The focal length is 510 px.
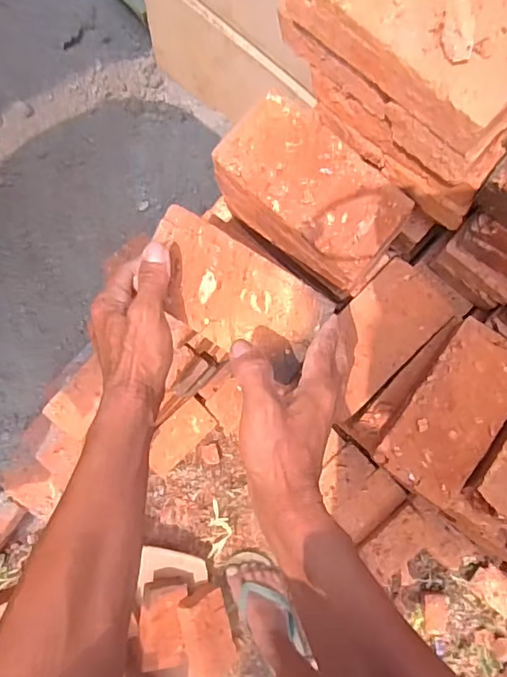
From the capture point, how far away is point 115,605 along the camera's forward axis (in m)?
0.313

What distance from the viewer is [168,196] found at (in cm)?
102.7

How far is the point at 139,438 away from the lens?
0.364 m

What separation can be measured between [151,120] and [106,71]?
0.113 meters

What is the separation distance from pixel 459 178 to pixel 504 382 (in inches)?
7.54

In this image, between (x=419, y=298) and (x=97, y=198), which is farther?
(x=97, y=198)

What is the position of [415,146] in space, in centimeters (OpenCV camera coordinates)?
(11.4, -13.4, 36.0)

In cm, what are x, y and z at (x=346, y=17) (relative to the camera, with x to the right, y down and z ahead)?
(5.5, -18.5, 30.4)

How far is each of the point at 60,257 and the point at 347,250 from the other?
69.9cm

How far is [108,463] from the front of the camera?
0.343 meters

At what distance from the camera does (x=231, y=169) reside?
427 mm

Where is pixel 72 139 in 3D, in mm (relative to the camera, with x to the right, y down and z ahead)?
(-328, -360, 974)

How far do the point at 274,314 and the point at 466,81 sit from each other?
19.7 cm

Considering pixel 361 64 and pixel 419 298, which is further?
pixel 419 298

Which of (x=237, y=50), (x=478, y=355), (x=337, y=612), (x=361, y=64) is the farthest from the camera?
(x=237, y=50)

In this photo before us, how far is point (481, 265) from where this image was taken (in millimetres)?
453

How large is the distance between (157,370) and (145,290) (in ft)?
0.193

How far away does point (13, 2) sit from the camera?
0.902m

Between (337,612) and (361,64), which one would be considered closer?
(337,612)

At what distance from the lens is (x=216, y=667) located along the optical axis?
3.102 ft

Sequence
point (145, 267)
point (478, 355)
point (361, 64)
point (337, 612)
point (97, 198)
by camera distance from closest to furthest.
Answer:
point (337, 612)
point (361, 64)
point (145, 267)
point (478, 355)
point (97, 198)

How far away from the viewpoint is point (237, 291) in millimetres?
408

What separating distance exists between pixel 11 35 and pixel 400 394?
2.882ft
